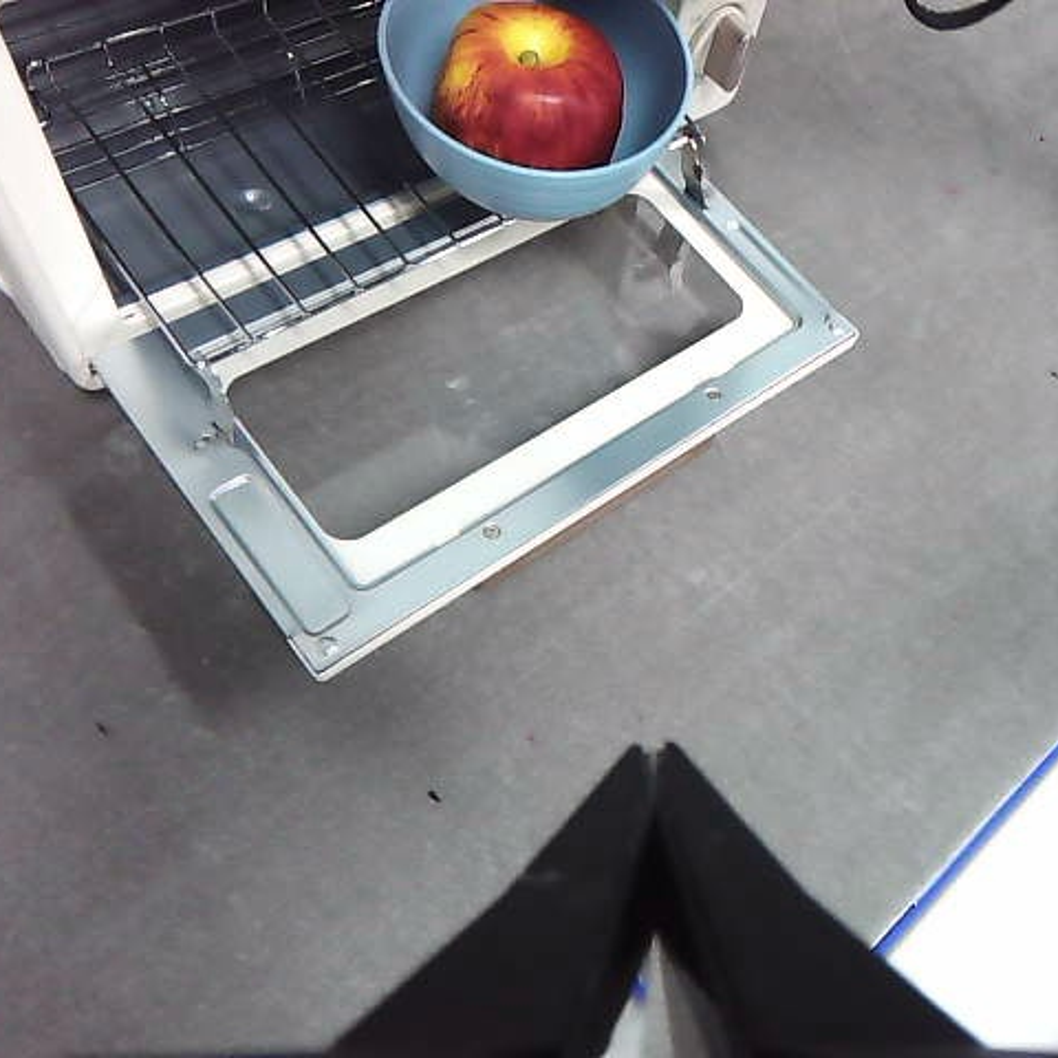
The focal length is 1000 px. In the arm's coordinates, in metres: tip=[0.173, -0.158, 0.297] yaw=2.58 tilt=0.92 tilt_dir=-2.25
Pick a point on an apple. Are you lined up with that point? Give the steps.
Apple: pixel (530, 93)
Spot straight below the gripper: (540, 1021)
Offset right in the picture: about -0.031 m
Offset up in the picture: about 0.323 m
Picture right, in the arm's axes = (cos(yaw), sin(yaw)) = (cos(2.58), sin(2.58)) = (-0.846, 0.533)
Picture up, in the arm's axes = (-sin(yaw), cos(yaw)) = (-0.533, -0.846)
Move = offset right * picture right + offset up * picture up = -0.031 * (-0.846, 0.533) + 0.323 * (-0.533, -0.846) = (-0.146, -0.290) m
Goal = tip + move = (0.173, -0.158) + (-0.146, -0.290) = (0.027, -0.448) m
Length of the move = sqrt((-0.146)^2 + (-0.290)^2) = 0.325 m
Lined up (within 0.02 m)? 0.325 >= 0.02, so no
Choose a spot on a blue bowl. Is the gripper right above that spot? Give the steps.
Blue bowl: pixel (554, 192)
Spot straight below the gripper: (540, 1021)
Offset right in the picture: about -0.018 m
Offset up in the picture: about 0.288 m
Picture right, in the arm's axes = (cos(yaw), sin(yaw)) = (cos(2.58), sin(2.58)) = (-0.846, 0.533)
Picture up, in the arm's axes = (-sin(yaw), cos(yaw)) = (-0.533, -0.846)
Move = offset right * picture right + offset up * picture up = -0.018 * (-0.846, 0.533) + 0.288 * (-0.533, -0.846) = (-0.138, -0.253) m
Goal = tip + move = (0.173, -0.158) + (-0.138, -0.253) = (0.035, -0.411) m
Length of the move = sqrt((-0.138)^2 + (-0.253)^2) = 0.288 m
Lined up (within 0.02 m)? 0.288 >= 0.02, so no
